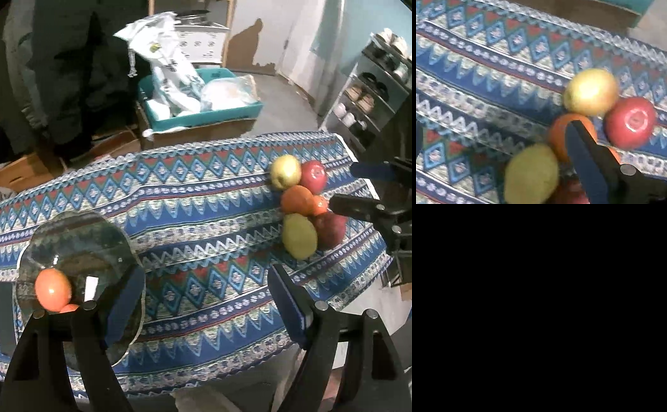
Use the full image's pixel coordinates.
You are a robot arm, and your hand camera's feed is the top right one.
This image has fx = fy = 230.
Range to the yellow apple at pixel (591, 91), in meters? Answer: about 0.273 m
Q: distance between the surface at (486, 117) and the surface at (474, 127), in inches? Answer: about 0.9 in
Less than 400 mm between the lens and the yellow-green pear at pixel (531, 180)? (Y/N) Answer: Y
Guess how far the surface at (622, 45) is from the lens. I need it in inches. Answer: about 13.6 in
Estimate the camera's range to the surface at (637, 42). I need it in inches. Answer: about 13.8 in
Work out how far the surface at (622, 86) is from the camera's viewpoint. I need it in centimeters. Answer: about 34.6 cm
